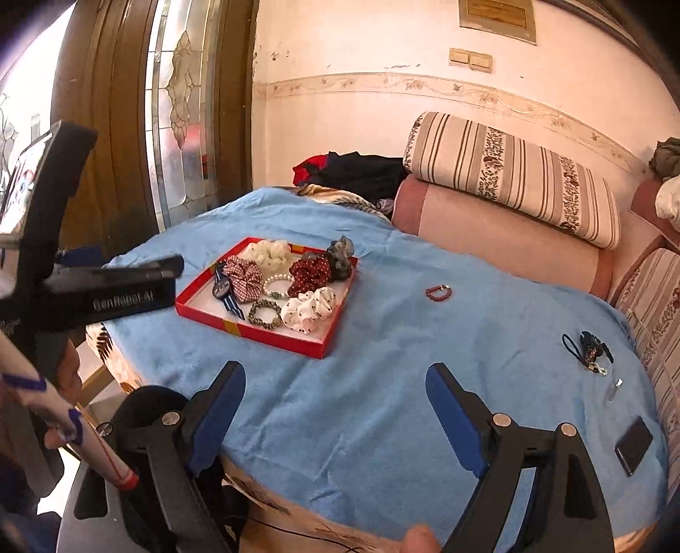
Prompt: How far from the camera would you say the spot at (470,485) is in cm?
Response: In this image, the depth of the spot at (470,485) is roughly 20.0 cm.

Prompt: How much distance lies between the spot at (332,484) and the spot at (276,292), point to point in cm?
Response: From the spot at (332,484) to the spot at (276,292) it is 30.9 cm.

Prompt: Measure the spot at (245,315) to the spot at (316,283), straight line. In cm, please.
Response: The 3D distance between the spot at (245,315) and the spot at (316,283) comes to 12.8 cm.

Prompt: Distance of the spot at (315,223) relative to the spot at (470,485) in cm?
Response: From the spot at (470,485) to the spot at (315,223) it is 70.8 cm.

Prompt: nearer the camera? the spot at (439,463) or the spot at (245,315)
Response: Comparing the spot at (439,463) with the spot at (245,315), the nearer to the camera is the spot at (439,463).

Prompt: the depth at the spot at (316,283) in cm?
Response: From the look of it, the spot at (316,283) is 43.3 cm from the camera.

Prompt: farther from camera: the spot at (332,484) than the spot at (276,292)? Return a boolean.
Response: false

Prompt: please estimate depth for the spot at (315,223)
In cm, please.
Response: The spot at (315,223) has a depth from the camera of 73.7 cm.

